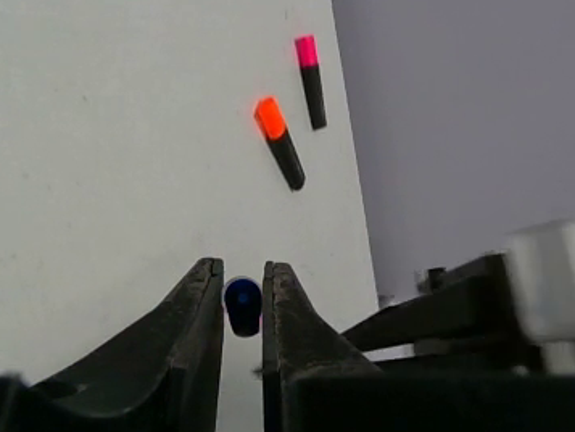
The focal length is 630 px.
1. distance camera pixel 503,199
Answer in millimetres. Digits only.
864
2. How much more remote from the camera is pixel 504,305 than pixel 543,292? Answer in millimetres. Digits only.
52
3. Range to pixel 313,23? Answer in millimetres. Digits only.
760
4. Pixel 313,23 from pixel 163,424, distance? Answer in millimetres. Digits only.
737
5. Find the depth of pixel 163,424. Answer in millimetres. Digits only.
69
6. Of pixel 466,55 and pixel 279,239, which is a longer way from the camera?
pixel 466,55
